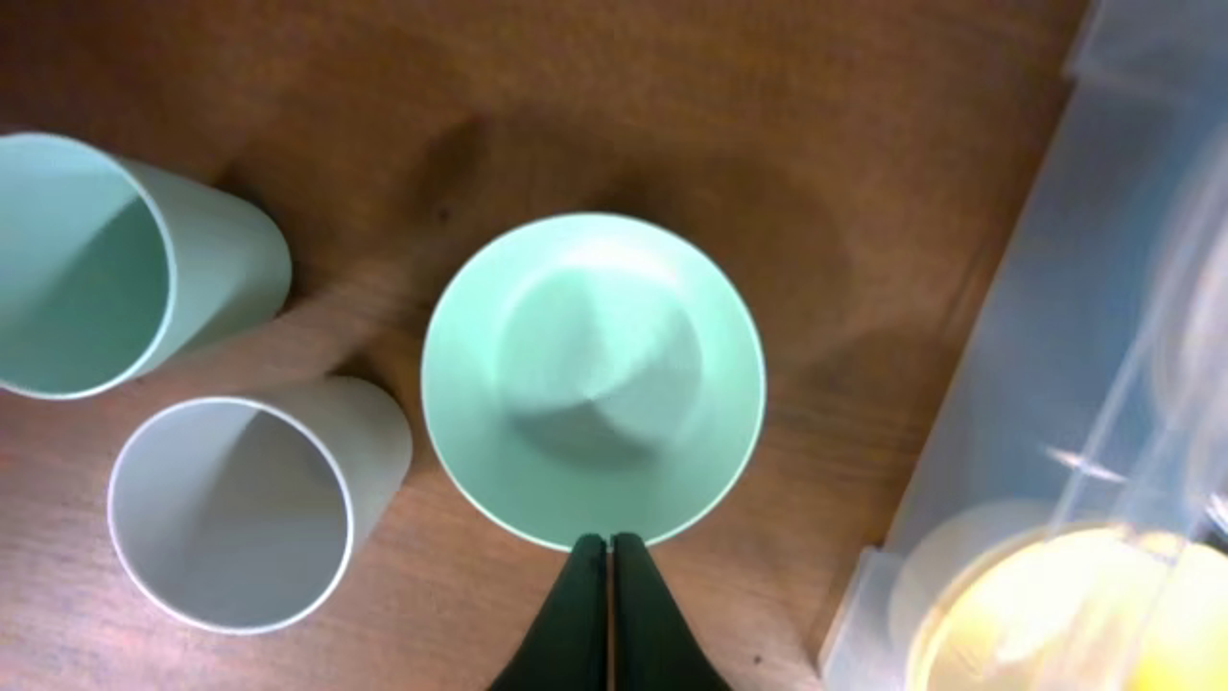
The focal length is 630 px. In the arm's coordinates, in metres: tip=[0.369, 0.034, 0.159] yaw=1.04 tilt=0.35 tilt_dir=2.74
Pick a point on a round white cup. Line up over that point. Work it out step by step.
Round white cup: at (258, 476)
Spot straight below the gripper: (632, 382)
Offset right in the picture ≈ -0.150 m
Offset up in the picture ≈ -0.037 m
Picture right, in the arm's axes = (cos(yaw), sin(yaw)) = (cos(1.04), sin(1.04)) = (0.506, 0.862)
Picture up, in the arm's axes = (-sin(yaw), cos(yaw)) = (-0.862, 0.506)
Move = offset right × picture right + offset up × picture up = -0.150 × (0.506, 0.862) + (-0.037) × (-0.862, 0.506) = (-0.044, -0.148) m
Goal = tip + move = (0.369, 0.034) + (-0.044, -0.148) = (0.325, -0.114) m
Distance to move = √((-0.044)² + (-0.148)²) = 0.154 m
Lined up before moving (within 0.02 m)? 0.154 ≥ 0.02, so no
